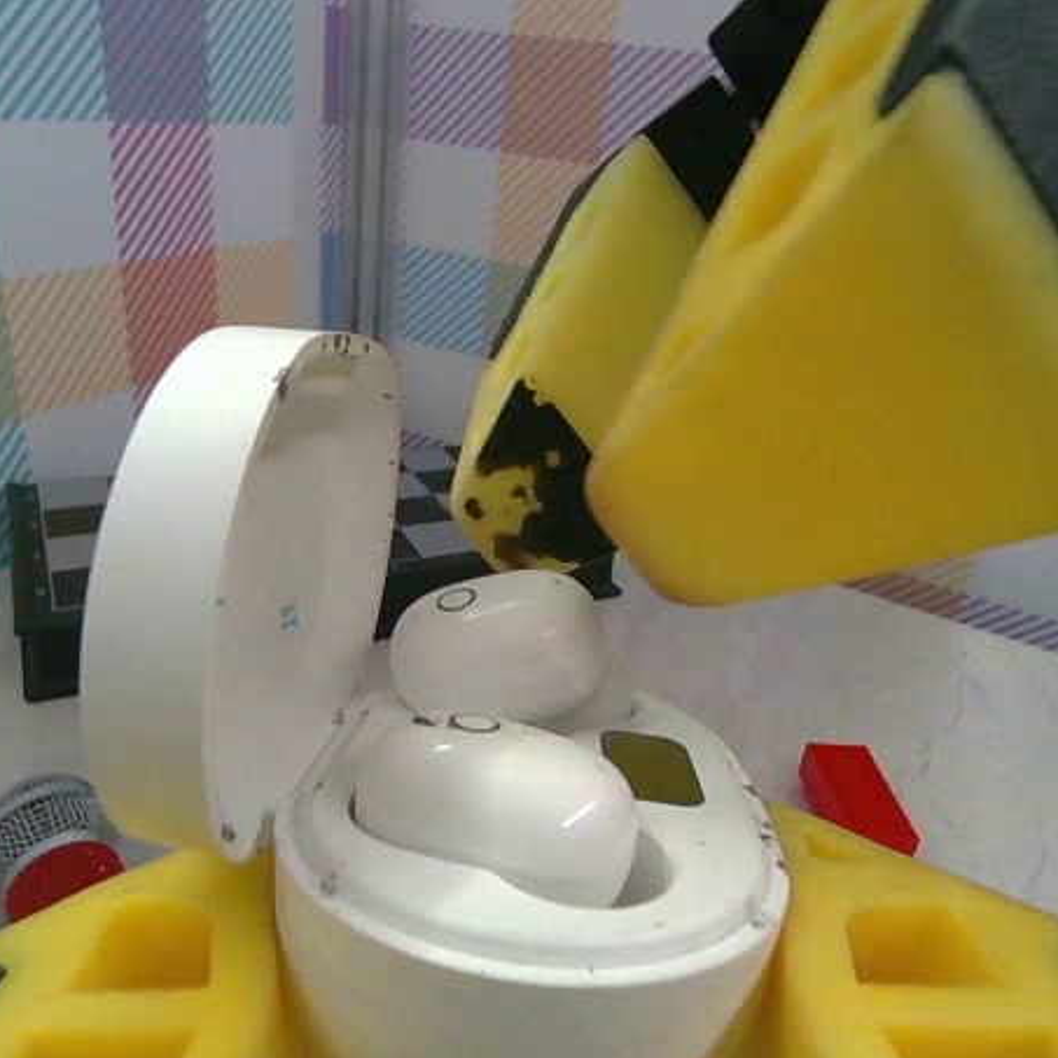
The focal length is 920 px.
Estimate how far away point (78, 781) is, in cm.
34.8
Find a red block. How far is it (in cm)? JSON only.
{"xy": [851, 795], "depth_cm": 42.2}
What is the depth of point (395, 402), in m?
0.096
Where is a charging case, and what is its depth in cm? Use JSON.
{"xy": [234, 708], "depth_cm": 7.2}
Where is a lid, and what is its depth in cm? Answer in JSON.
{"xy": [248, 444], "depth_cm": 5.8}
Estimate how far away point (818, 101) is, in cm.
7.4
